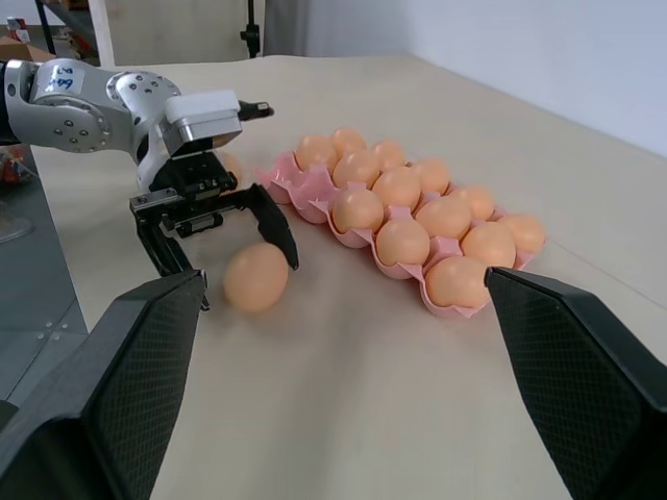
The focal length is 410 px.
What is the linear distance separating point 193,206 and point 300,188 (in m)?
0.107

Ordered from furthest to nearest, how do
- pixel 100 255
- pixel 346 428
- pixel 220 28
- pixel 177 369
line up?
pixel 220 28, pixel 100 255, pixel 346 428, pixel 177 369

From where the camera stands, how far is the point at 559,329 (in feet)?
0.238

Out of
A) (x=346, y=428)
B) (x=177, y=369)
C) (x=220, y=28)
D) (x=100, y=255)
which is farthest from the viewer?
(x=220, y=28)

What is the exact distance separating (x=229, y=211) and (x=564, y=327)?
33.6 cm

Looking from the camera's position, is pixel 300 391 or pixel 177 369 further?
pixel 300 391

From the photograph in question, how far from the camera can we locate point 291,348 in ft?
0.855

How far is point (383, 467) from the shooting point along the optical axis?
0.677 ft

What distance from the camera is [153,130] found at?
27.4 cm

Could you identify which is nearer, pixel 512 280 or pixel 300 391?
pixel 512 280

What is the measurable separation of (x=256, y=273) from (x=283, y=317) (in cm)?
3.8

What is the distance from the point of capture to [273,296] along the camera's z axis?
27.4 centimetres

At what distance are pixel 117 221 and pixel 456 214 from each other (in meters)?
0.276

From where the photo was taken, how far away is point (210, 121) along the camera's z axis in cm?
24.8

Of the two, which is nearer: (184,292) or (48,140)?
(184,292)

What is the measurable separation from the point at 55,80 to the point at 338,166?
223 millimetres

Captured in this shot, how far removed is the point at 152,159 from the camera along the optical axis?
10.75 inches

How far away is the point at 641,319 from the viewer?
1.025ft

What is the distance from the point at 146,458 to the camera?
69 millimetres

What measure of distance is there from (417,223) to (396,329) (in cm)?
8.3

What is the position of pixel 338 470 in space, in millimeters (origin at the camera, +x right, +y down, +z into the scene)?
(5, 110, 203)

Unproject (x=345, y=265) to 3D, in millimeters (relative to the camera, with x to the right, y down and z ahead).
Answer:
(15, 13, 336)

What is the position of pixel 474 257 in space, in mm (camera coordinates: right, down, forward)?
(109, 6, 305)
